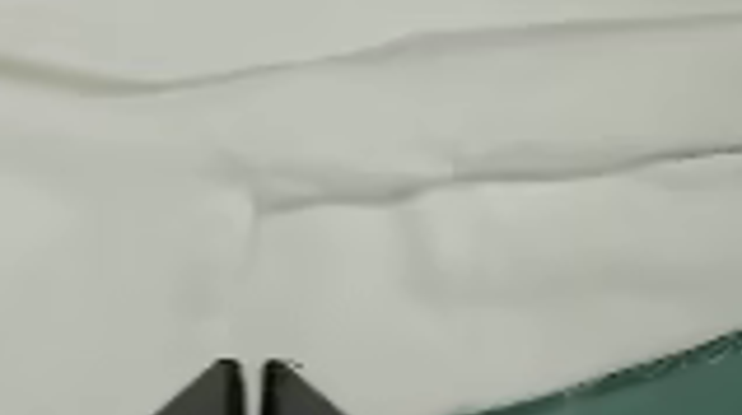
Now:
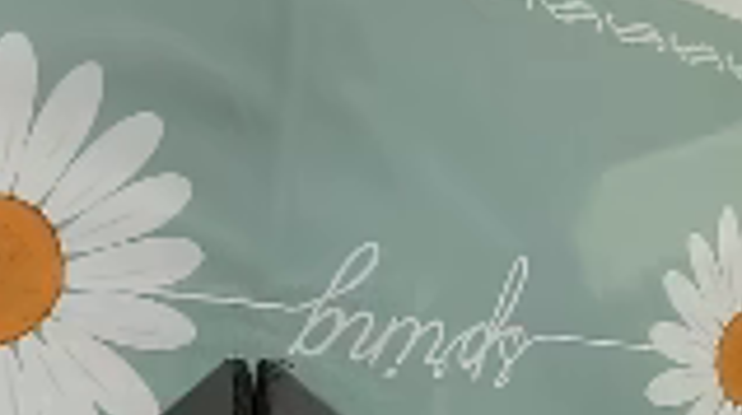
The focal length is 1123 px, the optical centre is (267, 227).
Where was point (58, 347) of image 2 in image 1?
out of view
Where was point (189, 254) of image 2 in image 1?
out of view
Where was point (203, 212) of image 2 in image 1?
out of view
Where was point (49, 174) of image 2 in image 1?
out of view
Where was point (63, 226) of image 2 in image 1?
out of view
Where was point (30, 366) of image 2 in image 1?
out of view
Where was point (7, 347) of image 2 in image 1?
out of view
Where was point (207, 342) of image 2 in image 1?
out of view
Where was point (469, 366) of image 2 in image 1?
out of view
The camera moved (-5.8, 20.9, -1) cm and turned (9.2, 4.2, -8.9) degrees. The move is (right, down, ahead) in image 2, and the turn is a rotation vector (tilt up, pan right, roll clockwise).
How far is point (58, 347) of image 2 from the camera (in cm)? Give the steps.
In image 1: out of view, so can't triangulate
Depth ≈ 28.8 cm
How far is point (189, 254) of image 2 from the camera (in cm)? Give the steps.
In image 1: out of view, so can't triangulate
Depth ≈ 30.9 cm
